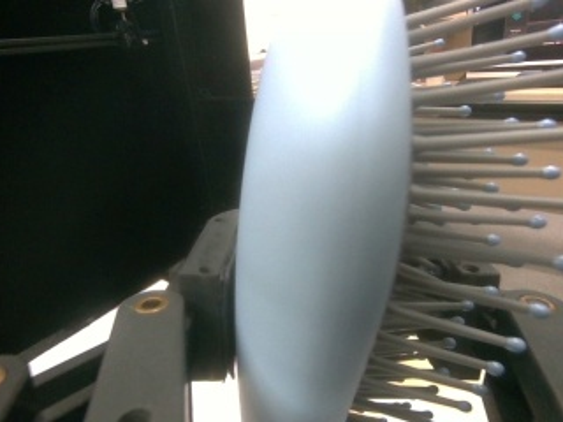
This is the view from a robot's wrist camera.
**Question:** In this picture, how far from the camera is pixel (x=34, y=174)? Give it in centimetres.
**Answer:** about 113.7 centimetres

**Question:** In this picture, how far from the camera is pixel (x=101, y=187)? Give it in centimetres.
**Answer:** about 130.0 centimetres

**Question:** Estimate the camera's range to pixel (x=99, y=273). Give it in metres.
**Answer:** about 1.352 metres

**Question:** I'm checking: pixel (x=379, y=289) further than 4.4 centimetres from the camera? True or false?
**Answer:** true

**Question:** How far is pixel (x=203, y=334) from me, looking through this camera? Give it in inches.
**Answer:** about 3.2 inches

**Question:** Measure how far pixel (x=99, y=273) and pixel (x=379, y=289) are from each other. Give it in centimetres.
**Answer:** about 146.2 centimetres

